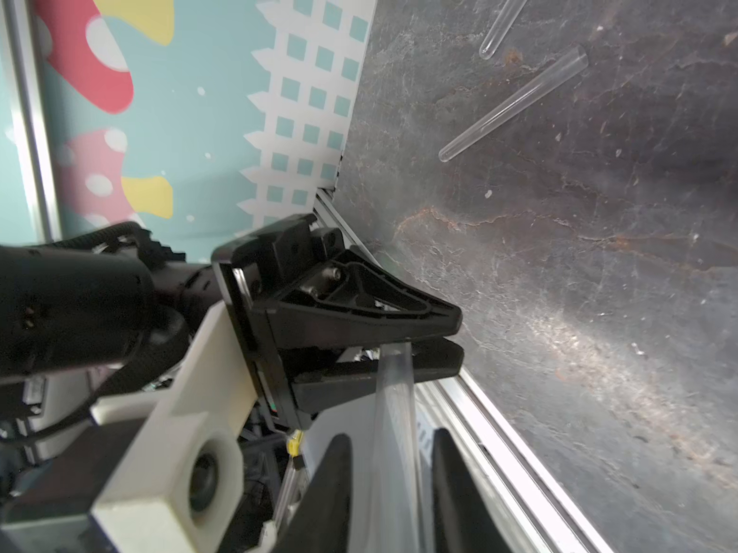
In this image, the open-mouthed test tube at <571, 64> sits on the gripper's right.
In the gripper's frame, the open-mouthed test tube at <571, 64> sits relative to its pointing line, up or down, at eleven centimetres up.
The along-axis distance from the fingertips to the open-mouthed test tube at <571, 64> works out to twenty-two centimetres.
